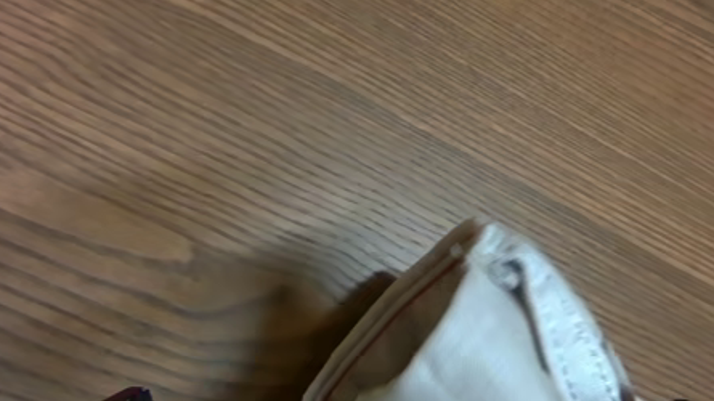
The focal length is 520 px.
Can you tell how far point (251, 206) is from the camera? About 22.1 cm.
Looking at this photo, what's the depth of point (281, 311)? About 21.4 cm.
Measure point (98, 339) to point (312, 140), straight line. About 11.3 cm.
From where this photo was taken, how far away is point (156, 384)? About 19.8 cm.
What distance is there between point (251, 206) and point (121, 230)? About 4.9 cm.
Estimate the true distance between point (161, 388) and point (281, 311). About 5.2 cm.
